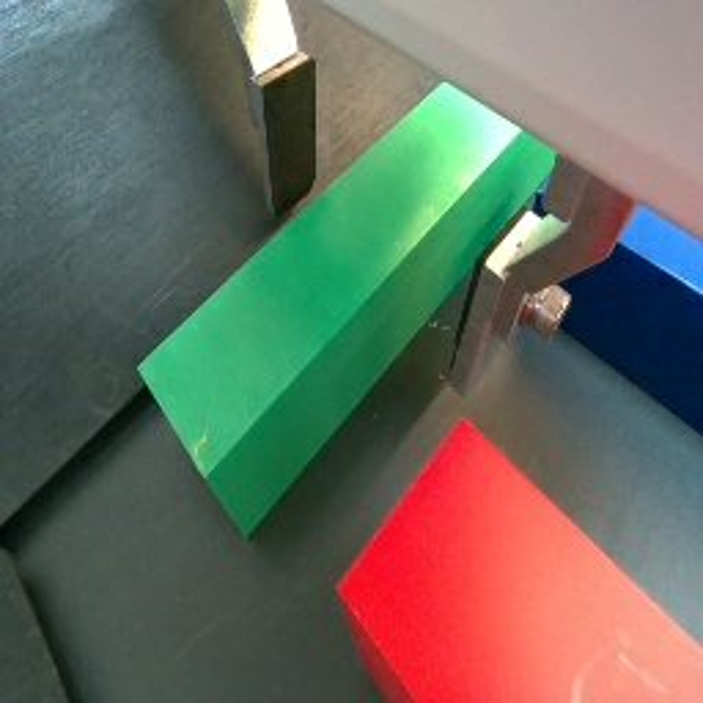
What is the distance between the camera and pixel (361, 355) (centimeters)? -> roughly 13.9 cm
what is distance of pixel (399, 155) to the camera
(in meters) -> roughly 0.155 m
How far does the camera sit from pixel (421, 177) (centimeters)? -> roughly 14.8 cm
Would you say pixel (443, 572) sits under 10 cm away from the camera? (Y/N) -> Y
